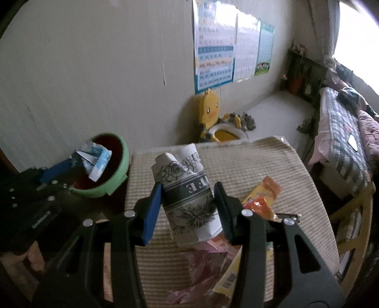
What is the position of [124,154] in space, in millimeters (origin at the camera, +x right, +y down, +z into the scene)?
(-181, 16, 389)

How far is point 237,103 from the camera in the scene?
1.185 metres

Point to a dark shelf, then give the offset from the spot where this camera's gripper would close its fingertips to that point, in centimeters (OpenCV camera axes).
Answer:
[303,75], offset (182.2, -119.3, 142.3)

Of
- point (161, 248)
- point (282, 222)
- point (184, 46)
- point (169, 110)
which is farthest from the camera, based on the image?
point (169, 110)

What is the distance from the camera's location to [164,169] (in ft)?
0.401

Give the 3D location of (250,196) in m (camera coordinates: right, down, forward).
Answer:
(0.135, 0.105, 0.284)

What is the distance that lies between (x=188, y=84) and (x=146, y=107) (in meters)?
0.266

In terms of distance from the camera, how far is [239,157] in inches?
16.02

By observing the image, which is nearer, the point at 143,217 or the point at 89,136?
the point at 143,217

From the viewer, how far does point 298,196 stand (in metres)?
0.299

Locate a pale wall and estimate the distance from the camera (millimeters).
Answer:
(94,70), 391 millimeters

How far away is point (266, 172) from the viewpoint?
36.5cm

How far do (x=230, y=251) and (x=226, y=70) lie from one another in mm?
992

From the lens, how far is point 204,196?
0.371 ft

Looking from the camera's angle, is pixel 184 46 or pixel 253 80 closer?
pixel 184 46

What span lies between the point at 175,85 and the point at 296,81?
217.5cm

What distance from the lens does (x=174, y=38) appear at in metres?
0.516

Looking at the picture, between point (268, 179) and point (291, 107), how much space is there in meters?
1.764

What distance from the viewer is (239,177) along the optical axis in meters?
0.359
